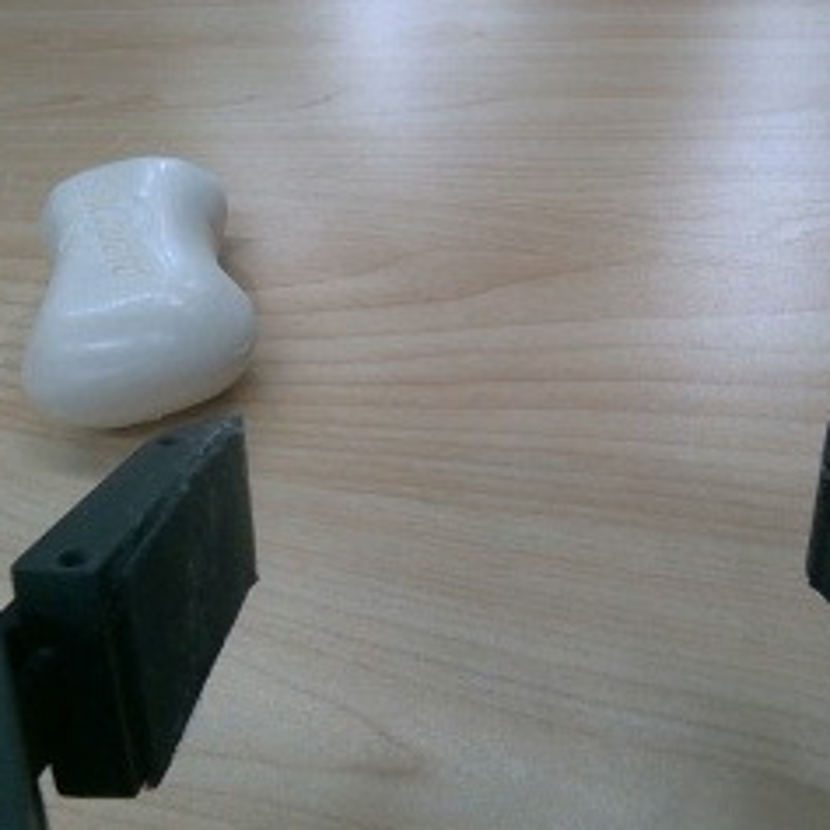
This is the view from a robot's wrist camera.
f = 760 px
Give the depth of the white soap bar relative to the camera. 16.1 centimetres
Please work out how wide the white soap bar is. 4.3 centimetres
